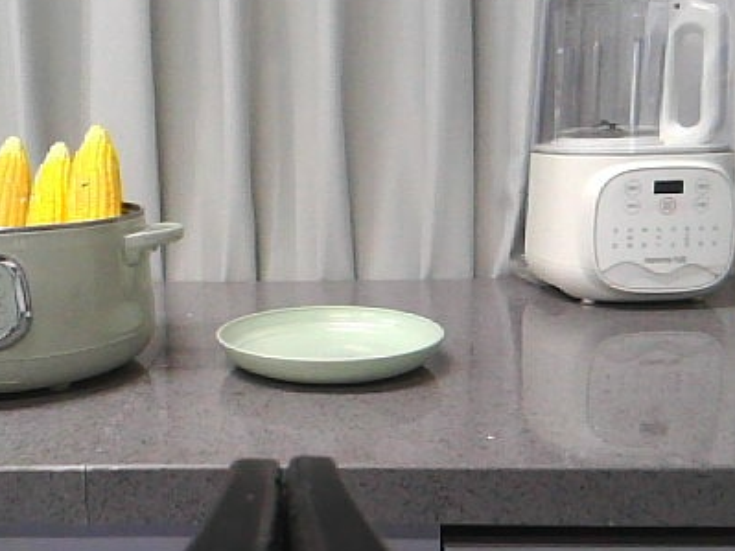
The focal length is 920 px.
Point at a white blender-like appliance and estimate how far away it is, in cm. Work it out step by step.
Pixel: (630, 142)
Edge pixels: (531, 130), (734, 130)
Size in pixels = 734 − 531 = 203 px
Real size ≈ 22.1 cm
Depth = focal length × real size ÷ size in pixels = 920 × 22.1 ÷ 203 = 100.2 cm
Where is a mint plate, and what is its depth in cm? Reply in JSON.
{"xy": [332, 341], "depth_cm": 82.3}
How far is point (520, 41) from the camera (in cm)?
111.8
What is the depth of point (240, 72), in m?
1.12
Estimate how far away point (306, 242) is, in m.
1.18
